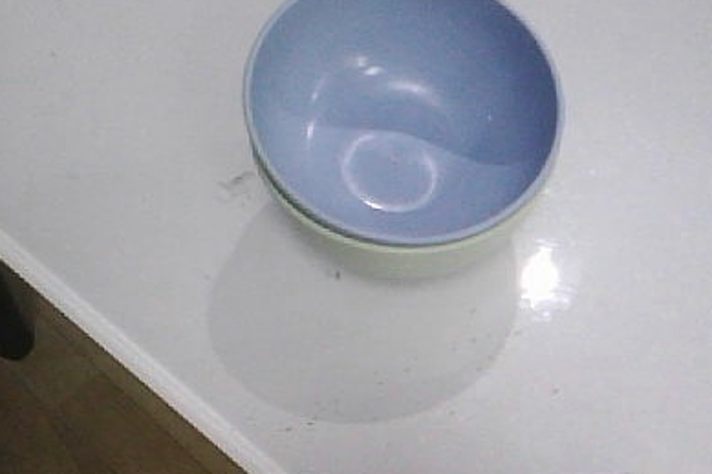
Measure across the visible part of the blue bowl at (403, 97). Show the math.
True size ≈ 13.3 cm
Opposite edges: (246, 107), (559, 107)
Apparent size = 559 - 246 = 313 px
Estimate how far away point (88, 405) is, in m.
1.185
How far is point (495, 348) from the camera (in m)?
0.403
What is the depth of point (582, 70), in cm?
49.2
